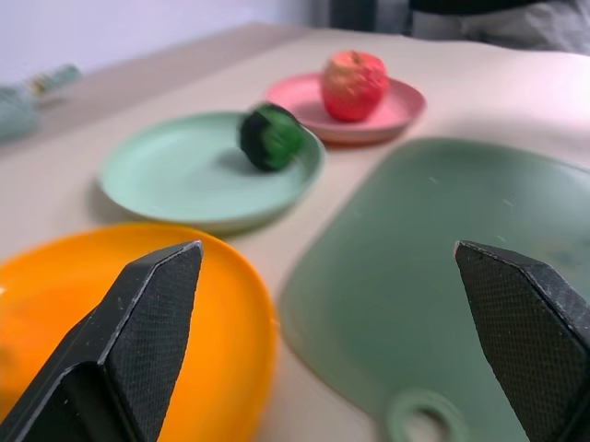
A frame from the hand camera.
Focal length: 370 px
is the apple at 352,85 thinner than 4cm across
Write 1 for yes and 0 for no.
0

